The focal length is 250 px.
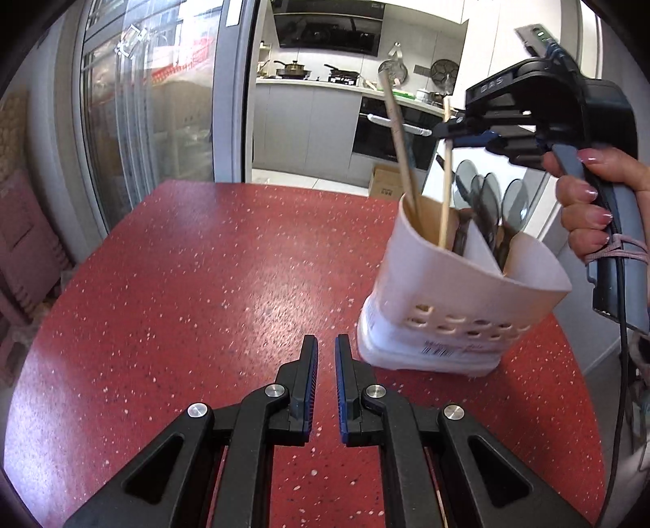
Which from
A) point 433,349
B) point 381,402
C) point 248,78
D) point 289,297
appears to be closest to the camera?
point 381,402

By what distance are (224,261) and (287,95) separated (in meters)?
1.77

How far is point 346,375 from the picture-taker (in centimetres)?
8.6

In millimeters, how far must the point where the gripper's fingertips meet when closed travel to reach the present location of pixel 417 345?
93

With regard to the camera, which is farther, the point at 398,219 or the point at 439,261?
the point at 398,219

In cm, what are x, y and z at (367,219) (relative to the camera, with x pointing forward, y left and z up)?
(40.5, -6.5, 9.7)

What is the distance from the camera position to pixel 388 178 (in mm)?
1617

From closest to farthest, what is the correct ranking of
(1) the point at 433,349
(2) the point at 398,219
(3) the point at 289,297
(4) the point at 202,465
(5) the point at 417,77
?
(4) the point at 202,465, (2) the point at 398,219, (1) the point at 433,349, (3) the point at 289,297, (5) the point at 417,77

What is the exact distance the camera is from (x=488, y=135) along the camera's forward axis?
151 millimetres

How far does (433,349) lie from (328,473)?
12.8cm

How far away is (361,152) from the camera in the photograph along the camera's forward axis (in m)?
1.69

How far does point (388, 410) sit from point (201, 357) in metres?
0.18

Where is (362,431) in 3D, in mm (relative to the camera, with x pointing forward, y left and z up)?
(63, -10, -45)

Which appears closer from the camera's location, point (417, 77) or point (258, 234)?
point (258, 234)

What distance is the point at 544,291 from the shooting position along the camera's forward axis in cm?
12.2

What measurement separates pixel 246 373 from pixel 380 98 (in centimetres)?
182.6

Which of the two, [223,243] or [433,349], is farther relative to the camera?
[223,243]

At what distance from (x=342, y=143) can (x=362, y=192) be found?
0.41 meters

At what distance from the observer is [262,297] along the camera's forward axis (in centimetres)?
25.2

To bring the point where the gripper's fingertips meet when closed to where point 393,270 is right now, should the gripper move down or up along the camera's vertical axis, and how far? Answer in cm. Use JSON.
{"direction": "up", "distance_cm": 3.9}

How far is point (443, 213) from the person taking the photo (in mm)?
168

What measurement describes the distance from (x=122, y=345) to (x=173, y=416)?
0.312 ft

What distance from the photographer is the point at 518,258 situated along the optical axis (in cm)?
18.6

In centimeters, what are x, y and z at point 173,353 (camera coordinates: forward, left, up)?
(18.8, 13.9, -6.8)

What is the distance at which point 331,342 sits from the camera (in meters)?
0.23

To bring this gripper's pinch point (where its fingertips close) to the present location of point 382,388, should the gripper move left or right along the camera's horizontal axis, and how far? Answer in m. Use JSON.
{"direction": "right", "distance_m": 0.019}

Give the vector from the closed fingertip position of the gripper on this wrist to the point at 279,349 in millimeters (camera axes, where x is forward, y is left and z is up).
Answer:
(83, 43, -28)
